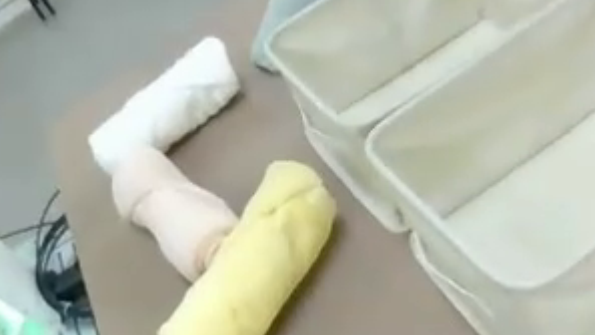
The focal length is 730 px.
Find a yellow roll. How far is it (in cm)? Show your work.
Position in the image: (267, 255)
Opposite edges: (219, 251), (289, 298)
Apparent span = sqrt((289 - 219)^2 + (298 - 251)^2) = 84 px
True span: about 7.7 cm
Depth = focal length * true span / apparent span = 730 * 7.7 / 84 = 66.9 cm
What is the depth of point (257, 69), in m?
0.983
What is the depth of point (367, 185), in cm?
70.7
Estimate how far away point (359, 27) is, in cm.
78.1
